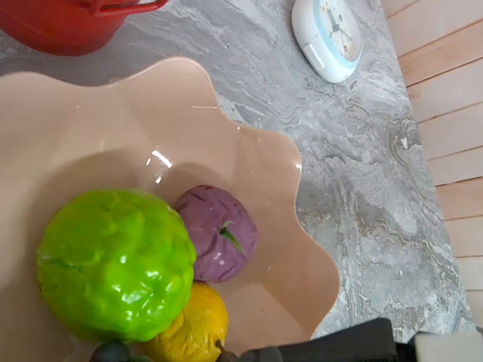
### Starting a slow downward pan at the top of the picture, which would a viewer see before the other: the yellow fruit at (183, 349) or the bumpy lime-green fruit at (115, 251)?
The bumpy lime-green fruit

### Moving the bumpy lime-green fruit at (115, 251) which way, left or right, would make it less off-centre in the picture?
Right

